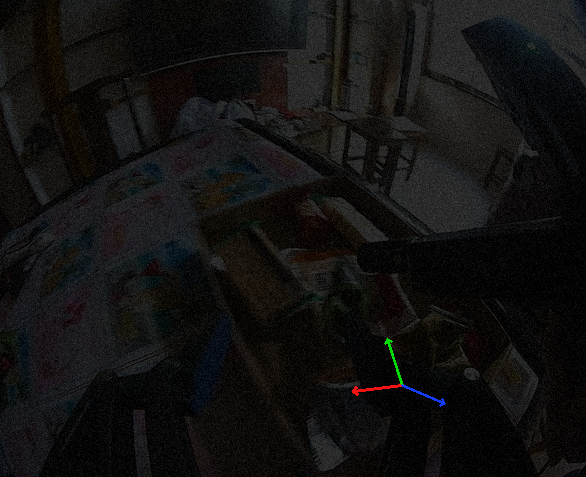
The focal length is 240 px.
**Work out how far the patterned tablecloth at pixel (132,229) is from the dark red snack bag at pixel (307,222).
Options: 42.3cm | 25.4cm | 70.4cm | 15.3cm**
25.4cm

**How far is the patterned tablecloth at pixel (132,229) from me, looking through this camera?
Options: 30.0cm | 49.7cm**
30.0cm

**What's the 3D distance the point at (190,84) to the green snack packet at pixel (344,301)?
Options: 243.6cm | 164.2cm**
164.2cm

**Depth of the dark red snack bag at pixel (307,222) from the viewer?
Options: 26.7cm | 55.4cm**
26.7cm

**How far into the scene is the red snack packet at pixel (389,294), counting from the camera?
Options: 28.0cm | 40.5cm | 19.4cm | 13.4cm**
19.4cm

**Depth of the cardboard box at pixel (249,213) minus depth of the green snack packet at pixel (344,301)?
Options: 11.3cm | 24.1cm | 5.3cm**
11.3cm

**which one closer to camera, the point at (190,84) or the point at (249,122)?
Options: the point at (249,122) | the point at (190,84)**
the point at (249,122)

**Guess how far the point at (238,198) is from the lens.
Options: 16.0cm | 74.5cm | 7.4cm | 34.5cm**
34.5cm

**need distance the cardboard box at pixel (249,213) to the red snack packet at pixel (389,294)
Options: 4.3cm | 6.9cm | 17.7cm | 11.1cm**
17.7cm

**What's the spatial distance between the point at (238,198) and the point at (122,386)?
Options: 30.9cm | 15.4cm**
30.9cm

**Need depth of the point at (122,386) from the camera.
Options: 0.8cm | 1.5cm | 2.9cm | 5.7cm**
5.7cm

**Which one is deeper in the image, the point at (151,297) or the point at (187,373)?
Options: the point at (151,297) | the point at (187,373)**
the point at (151,297)

